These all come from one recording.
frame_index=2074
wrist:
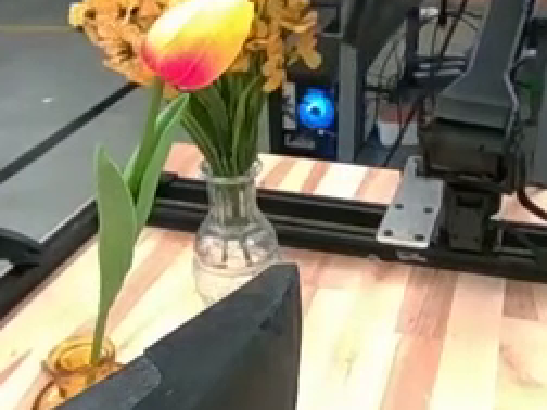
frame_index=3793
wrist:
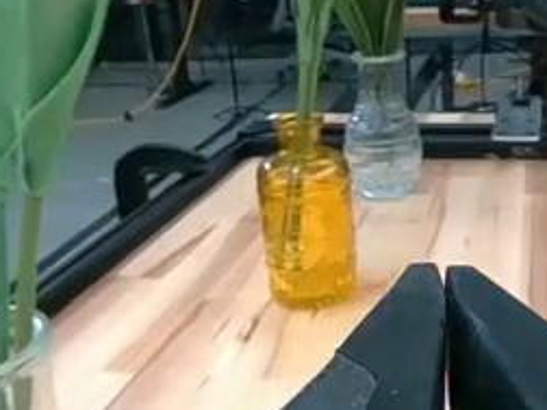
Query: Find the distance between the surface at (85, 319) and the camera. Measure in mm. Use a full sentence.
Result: The camera is separated from the surface at (85, 319) by 512 mm.
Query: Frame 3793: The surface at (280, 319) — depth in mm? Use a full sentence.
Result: The distance from the camera to the surface at (280, 319) is 478 mm.
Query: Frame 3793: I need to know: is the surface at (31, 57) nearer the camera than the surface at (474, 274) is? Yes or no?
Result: No.
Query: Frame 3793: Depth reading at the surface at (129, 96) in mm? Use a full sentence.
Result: The range from the camera to the surface at (129, 96) is 5177 mm.
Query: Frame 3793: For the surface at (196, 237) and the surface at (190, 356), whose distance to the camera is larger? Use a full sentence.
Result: For the surface at (196, 237) versus the surface at (190, 356), the deeper object is the surface at (196, 237).
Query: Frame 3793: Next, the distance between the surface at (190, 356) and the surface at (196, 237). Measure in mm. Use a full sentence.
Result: The distance separating the surface at (190, 356) and the surface at (196, 237) is roughly 187 mm.
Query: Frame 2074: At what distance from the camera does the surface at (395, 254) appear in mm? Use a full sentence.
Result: The camera sees the surface at (395, 254) at a depth of 665 mm.
